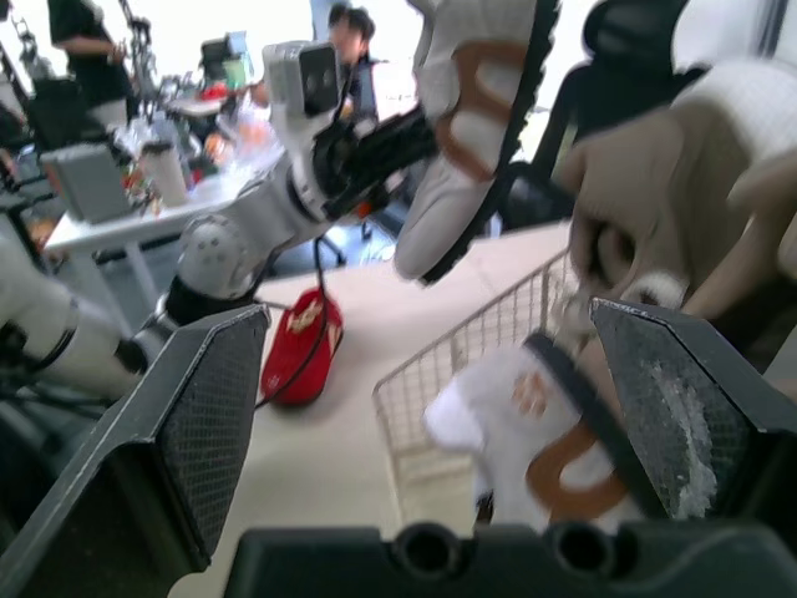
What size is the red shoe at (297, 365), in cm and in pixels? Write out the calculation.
Real size ≈ 13.1 cm
Edge pixels: (283, 405), (322, 296)
Apparent size = sqrt((322 - 283)^2 + (405 - 296)^2) = 116 px
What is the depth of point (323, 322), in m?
0.534
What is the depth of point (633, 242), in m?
0.248
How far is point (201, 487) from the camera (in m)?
0.068
